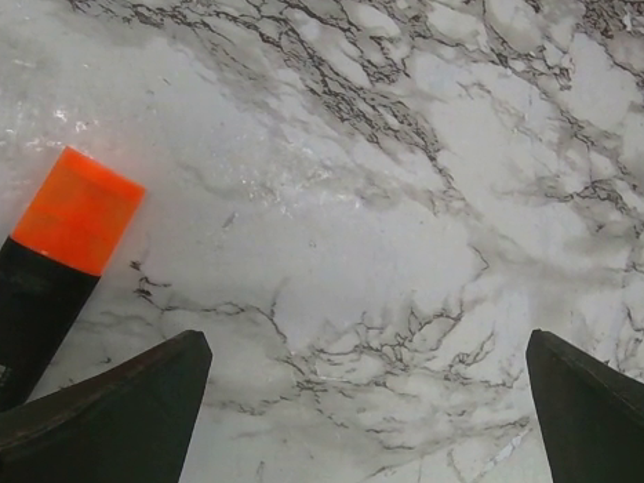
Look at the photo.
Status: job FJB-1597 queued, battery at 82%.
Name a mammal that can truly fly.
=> A bat is a mammal that can truly fly.
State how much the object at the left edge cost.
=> Can't tell its price from the photo.
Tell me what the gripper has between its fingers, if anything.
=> The gripper isn't holding anything; there is only bare surface between its fingers.
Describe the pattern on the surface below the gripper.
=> It has a marble-like pattern of dark, branching veins on a whitish background.
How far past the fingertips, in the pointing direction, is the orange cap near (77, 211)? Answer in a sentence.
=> The forward distance from the fingertips along the approach axis to the orange cap near (77, 211) is 1.5 in.
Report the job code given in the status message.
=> FJB-1597
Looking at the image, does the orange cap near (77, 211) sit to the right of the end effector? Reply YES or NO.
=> NO
